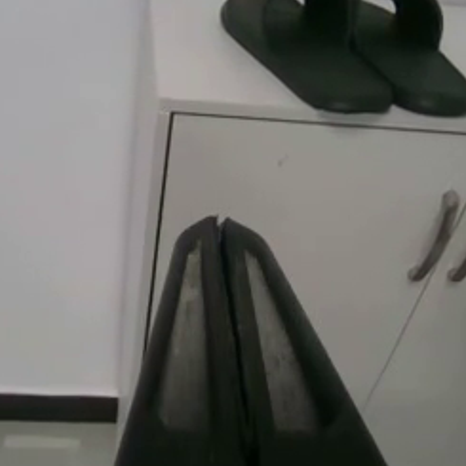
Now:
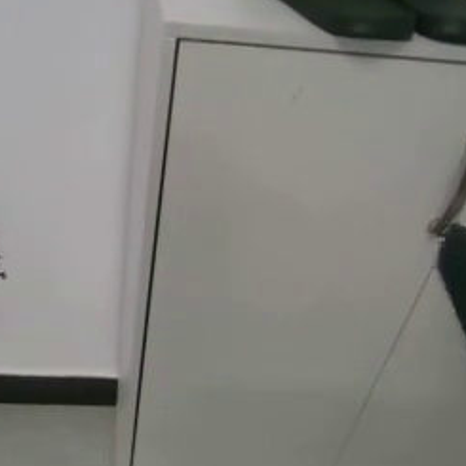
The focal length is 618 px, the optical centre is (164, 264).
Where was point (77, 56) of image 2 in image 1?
[78, 99]
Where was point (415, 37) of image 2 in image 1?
[393, 109]
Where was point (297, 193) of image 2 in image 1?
[284, 246]
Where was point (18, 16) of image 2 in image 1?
[22, 62]
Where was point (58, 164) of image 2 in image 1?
[60, 198]
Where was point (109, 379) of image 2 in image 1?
[109, 397]
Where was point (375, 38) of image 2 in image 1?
[355, 112]
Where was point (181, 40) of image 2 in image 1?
[175, 114]
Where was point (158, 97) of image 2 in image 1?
[153, 165]
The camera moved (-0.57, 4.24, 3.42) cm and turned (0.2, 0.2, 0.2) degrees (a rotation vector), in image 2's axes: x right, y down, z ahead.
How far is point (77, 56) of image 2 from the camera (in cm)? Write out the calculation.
Match in image 1: (78, 99)
Lens distortion: small
Corrected for the turn = (78, 99) rotated by (-0.2, -0.2, -0.2) degrees = (75, 102)
Disparity in y = 102 - 56 = 46 px
Pixels from centre = 102 - 264 = -162 px
Depth = (focal length · move down - pixels from centre · move ahead) / disparity = (618 · 4.24 - (-162) · 3.42) / 46 = (2620.32 - (-554.04)) / 46 = 3174.36 / 46 = 69.0 cm
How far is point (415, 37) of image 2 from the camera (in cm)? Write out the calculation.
Match in image 1: (393, 109)
Lens distortion: small
Corrected for the turn = (393, 109) rotated by (-0.2, -0.2, -0.2) degrees = (390, 111)
Disparity in y = 111 - 37 = 74 px
Pixels from centre = 111 - 264 = -153 px
Depth = (focal length · move down - pixels from centre · move ahead) / disparity = (618 · 4.24 - (-153) · 3.42) / 74 = (2620.32 - (-523.26)) / 74 = 3143.58 / 74 = 42.5 cm
